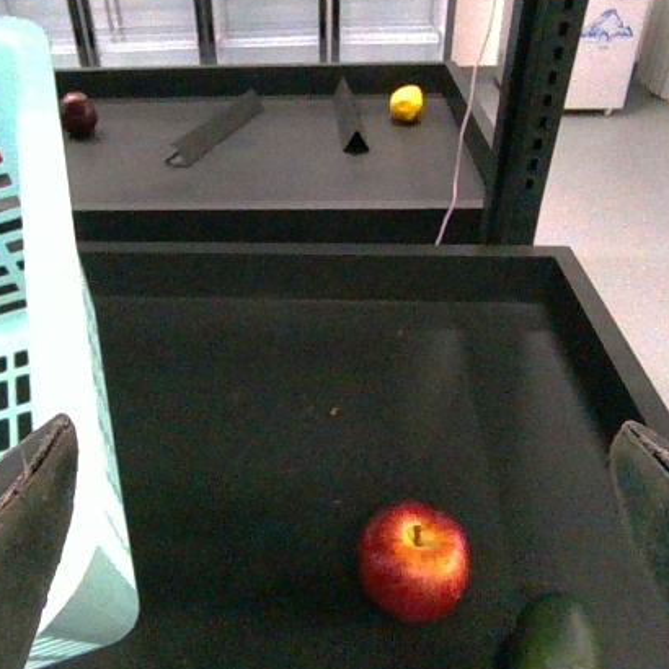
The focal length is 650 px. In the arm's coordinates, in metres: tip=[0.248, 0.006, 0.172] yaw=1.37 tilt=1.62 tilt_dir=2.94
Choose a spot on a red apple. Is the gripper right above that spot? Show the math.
Red apple: at (413, 558)
Where the gripper would land: below the picture
Error right in the picture ≈ 0.068 m
Error up in the picture ≈ 0.251 m
Picture right, in the arm's axes = (cos(yaw), sin(yaw)) = (cos(1.37), sin(1.37)) = (0.199, 0.980)
Picture up, in the arm's axes = (-sin(yaw), cos(yaw)) = (-0.980, 0.199)
Move = error right × picture right + error up × picture up = 0.068 × (0.199, 0.980) + 0.251 × (-0.980, 0.199) = (-0.232, 0.117) m
New position = tip + move = (0.248, 0.006) + (-0.232, 0.117) = (0.016, 0.123) m
Length of the move = √((-0.232)² + 0.117²) = 0.260 m
Lined up (within 0.02 m)? 0.260 ≥ 0.02, so no
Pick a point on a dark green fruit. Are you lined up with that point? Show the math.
Dark green fruit: at (555, 640)
Where the gripper would land: below the picture
Error right in the picture ≈ 0.155 m
Error up in the picture ≈ 0.199 m
Picture right, in the arm's axes = (cos(yaw), sin(yaw)) = (cos(1.37), sin(1.37)) = (0.199, 0.980)
Picture up, in the arm's axes = (-sin(yaw), cos(yaw)) = (-0.980, 0.199)
Move = error right × picture right + error up × picture up = 0.155 × (0.199, 0.980) + 0.199 × (-0.980, 0.199) = (-0.164, 0.192) m
New position = tip + move = (0.248, 0.006) + (-0.164, 0.192) = (0.084, 0.198) m
Length of the move = √((-0.164)² + 0.192²) = 0.253 m
Lined up (within 0.02 m)? 0.253 ≥ 0.02, so no
